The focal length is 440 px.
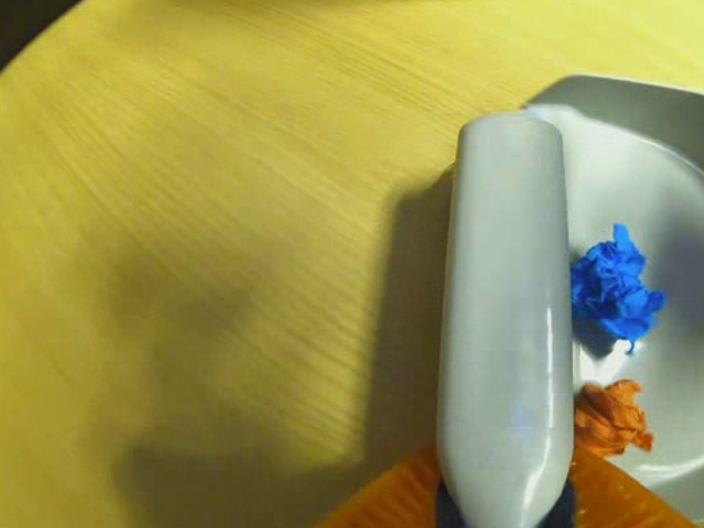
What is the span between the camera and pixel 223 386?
0.175 meters

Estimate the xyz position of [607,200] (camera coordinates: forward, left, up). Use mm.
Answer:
(159, -108, 31)

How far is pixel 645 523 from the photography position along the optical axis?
68 millimetres

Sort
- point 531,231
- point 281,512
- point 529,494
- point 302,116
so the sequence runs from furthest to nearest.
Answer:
point 302,116
point 281,512
point 531,231
point 529,494

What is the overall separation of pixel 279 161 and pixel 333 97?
45 millimetres

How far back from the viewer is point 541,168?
125 mm

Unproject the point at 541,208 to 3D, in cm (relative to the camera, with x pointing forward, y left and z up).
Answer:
(12.0, -5.6, 1.9)

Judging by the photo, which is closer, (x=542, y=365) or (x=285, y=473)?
(x=542, y=365)

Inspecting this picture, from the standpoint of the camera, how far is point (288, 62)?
212mm

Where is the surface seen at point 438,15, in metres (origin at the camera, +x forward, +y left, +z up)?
(0.207, -0.037, 0.161)

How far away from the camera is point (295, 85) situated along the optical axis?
207 mm

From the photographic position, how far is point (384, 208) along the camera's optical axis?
18.2 centimetres

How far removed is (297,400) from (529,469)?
0.332ft

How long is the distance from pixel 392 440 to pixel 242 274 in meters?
0.099

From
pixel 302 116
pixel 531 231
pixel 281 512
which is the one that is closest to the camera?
pixel 531 231

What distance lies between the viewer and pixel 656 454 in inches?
5.06

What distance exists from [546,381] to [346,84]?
7.07 inches

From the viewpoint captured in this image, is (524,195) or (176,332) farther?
(176,332)

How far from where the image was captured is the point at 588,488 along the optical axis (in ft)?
0.298

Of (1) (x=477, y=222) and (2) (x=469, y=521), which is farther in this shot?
(1) (x=477, y=222)

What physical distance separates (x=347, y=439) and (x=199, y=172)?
152mm

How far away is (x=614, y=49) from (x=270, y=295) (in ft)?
0.774

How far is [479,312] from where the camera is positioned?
0.373ft
